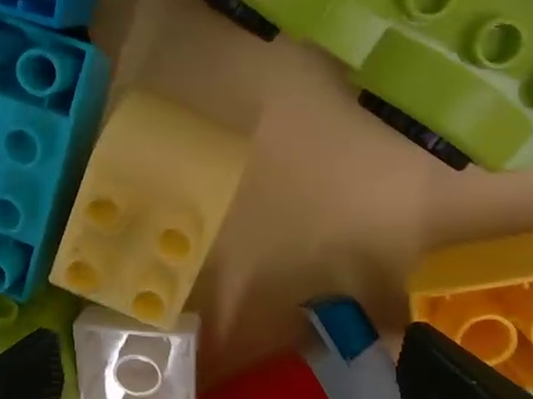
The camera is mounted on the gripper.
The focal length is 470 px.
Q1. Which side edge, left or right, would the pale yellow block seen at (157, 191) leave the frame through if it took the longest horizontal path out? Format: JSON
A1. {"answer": "right"}

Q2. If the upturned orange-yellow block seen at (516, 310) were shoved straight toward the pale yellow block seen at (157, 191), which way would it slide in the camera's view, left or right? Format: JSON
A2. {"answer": "left"}

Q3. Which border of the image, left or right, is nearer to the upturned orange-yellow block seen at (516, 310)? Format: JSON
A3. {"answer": "right"}

